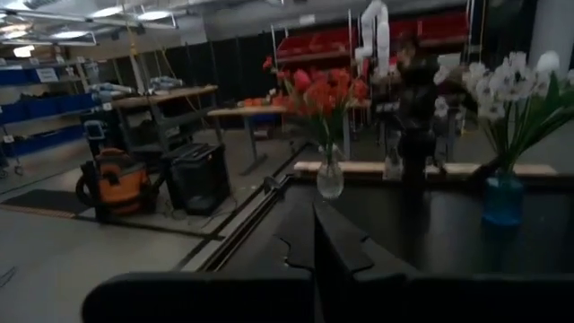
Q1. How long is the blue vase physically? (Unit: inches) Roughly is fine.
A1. 4 inches.

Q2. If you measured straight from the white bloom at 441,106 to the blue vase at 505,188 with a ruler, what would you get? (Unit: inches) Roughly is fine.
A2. 8 inches.

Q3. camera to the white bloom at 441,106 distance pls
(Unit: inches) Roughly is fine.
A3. 23 inches.

